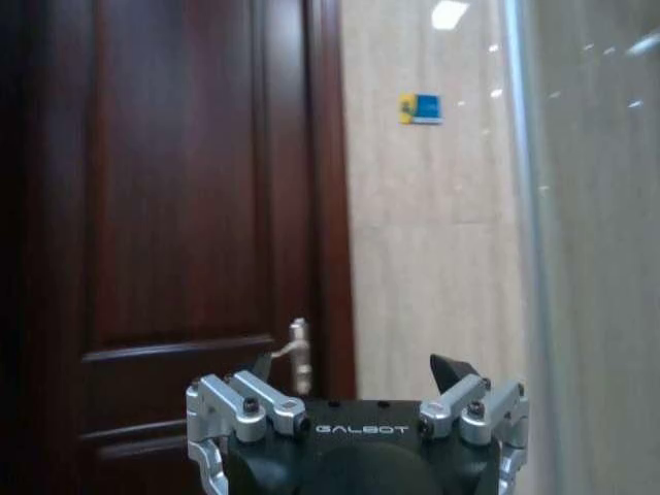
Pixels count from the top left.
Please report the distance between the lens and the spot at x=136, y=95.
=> around 86.7 cm
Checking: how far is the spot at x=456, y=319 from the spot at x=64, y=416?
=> around 97.5 cm
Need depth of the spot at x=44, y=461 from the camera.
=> around 76.6 cm
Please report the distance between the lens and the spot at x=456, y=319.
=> around 89.2 cm
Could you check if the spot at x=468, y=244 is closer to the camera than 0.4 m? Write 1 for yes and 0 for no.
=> 0
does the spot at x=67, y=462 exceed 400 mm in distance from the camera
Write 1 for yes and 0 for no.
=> 1
